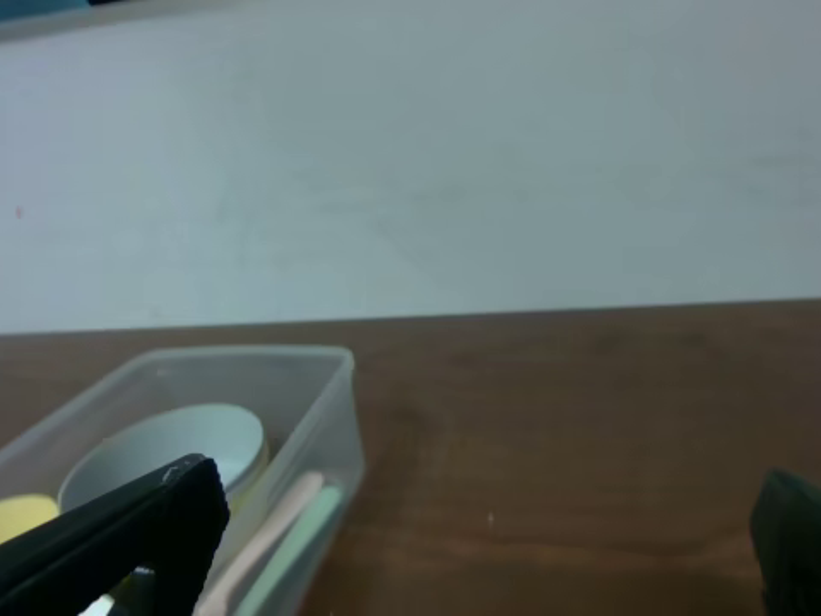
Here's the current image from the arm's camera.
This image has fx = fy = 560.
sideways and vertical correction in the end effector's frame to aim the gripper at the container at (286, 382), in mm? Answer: left 146 mm and down 151 mm
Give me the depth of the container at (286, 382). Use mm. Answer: 410 mm
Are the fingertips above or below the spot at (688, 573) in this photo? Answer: above
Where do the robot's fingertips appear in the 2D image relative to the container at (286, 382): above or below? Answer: below
